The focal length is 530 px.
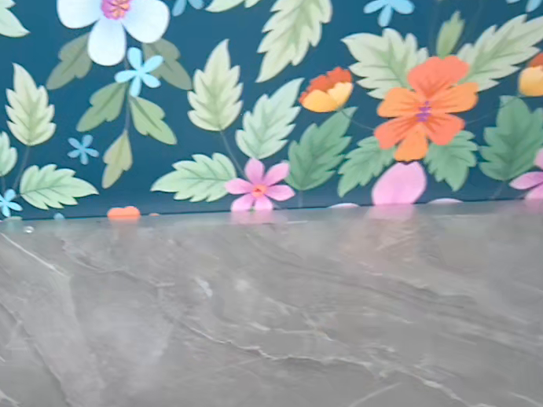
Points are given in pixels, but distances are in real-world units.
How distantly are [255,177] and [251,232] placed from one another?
55mm

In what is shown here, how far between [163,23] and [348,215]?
0.754 ft

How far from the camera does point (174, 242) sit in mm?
491

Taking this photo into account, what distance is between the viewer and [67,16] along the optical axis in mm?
428

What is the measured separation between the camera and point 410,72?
518 millimetres

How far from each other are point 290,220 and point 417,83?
0.446ft

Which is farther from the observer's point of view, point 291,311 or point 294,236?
point 294,236

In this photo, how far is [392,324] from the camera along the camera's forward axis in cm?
45.1

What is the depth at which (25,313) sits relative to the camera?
1.335 ft

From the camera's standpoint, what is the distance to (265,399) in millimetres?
379

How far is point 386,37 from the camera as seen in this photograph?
0.499 metres

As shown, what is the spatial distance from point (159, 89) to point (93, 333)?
205 mm

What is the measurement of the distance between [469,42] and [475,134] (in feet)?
0.258

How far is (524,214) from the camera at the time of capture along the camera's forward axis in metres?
0.573

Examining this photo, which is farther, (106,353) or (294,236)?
(294,236)

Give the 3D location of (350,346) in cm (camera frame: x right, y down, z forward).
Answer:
(5.5, 10.0, 42.7)

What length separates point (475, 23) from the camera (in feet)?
1.666

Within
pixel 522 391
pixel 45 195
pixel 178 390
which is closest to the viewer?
pixel 178 390

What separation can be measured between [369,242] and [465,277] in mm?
73

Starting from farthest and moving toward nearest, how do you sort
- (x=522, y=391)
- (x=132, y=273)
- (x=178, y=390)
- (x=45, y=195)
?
(x=45, y=195), (x=132, y=273), (x=522, y=391), (x=178, y=390)

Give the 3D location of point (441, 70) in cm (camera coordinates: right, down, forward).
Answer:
(12.0, -9.2, 52.2)

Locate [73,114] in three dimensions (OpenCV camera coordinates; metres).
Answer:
(-0.174, -0.079, 0.470)

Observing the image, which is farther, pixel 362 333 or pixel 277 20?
pixel 277 20
